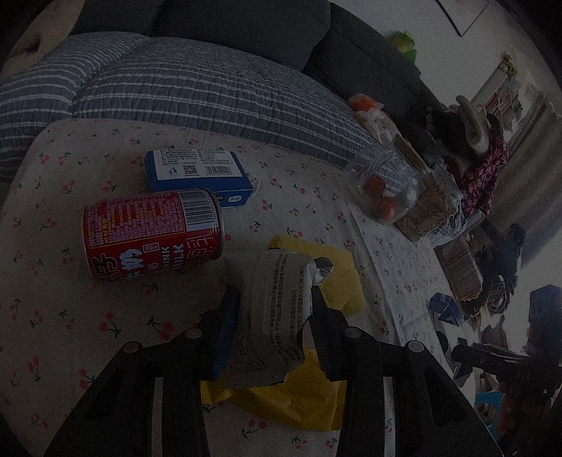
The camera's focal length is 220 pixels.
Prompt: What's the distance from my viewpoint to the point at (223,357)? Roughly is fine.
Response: approx. 71 millimetres

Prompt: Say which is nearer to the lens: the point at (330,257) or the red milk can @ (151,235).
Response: the red milk can @ (151,235)

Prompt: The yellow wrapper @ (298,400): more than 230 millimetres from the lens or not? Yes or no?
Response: no

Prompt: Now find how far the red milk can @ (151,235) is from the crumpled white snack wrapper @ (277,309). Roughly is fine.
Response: approx. 74 millimetres

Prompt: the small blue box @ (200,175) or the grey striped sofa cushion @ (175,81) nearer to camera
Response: the small blue box

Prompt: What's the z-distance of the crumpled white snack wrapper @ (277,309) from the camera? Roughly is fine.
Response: approx. 95 millimetres

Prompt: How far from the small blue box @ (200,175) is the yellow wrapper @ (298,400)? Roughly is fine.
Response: approx. 188 millimetres

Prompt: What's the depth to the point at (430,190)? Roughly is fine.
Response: approx. 310 millimetres

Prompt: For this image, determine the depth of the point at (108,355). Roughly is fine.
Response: approx. 86 millimetres

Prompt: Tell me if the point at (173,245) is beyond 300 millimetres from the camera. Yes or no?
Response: no

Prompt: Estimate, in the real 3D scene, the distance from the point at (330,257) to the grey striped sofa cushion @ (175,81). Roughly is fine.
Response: approx. 299 millimetres

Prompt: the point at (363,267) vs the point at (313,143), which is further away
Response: the point at (313,143)

